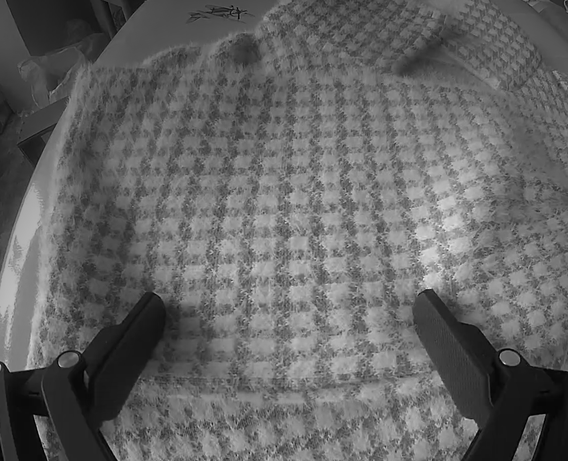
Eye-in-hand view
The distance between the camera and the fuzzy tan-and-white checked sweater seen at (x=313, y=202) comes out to 126 mm.
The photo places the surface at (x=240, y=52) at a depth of 177 mm.
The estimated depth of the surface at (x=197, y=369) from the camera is 99 mm.
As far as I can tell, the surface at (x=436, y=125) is 144 mm from the camera.
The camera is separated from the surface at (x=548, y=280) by 96 mm.
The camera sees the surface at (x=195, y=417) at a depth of 93 mm.
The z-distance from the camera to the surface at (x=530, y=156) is 130 mm.
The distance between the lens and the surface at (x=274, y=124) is 144 mm.
